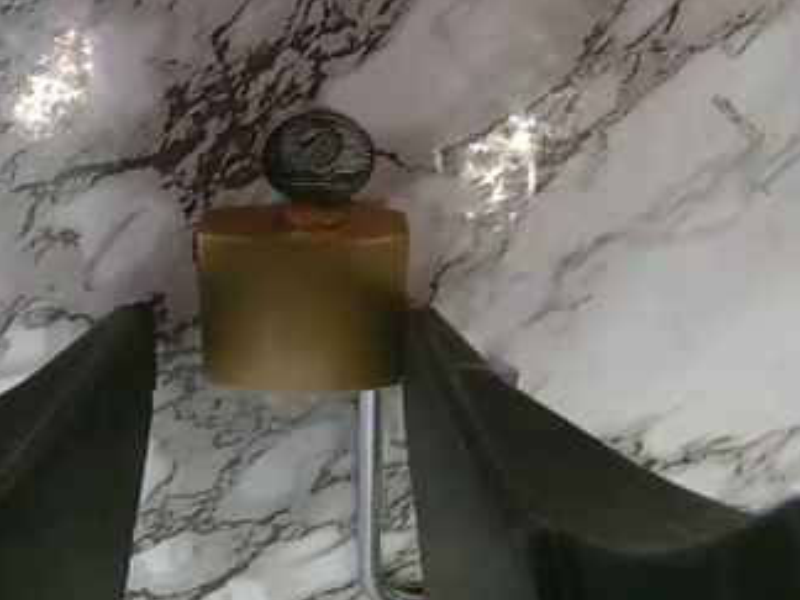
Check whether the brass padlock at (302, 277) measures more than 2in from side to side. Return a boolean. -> false
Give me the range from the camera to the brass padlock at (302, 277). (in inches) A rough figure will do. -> 5
